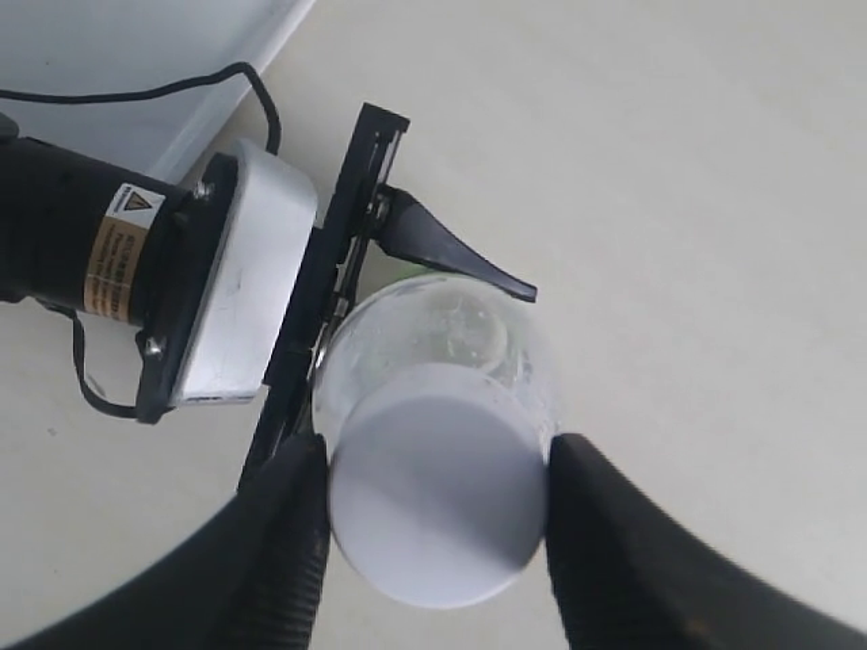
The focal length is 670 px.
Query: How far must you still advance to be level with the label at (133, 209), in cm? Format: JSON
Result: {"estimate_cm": 13.2}
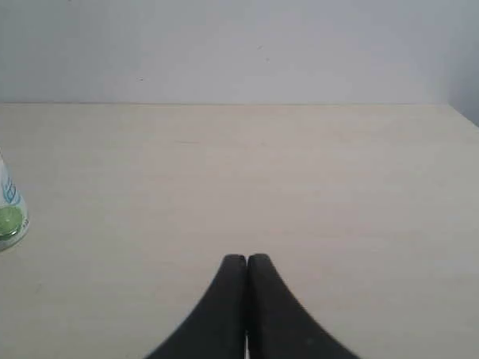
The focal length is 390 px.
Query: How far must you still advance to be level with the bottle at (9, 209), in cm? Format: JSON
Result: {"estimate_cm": 22.3}
